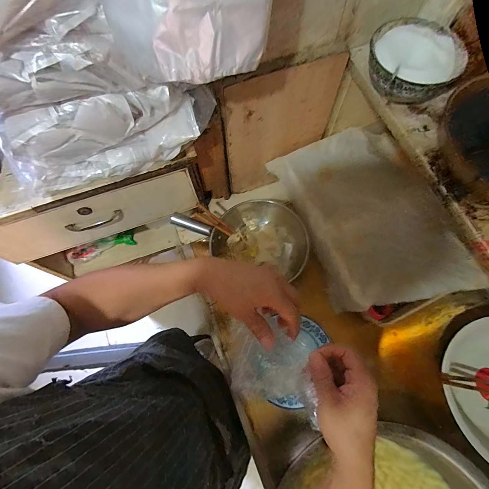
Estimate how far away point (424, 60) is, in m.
0.425
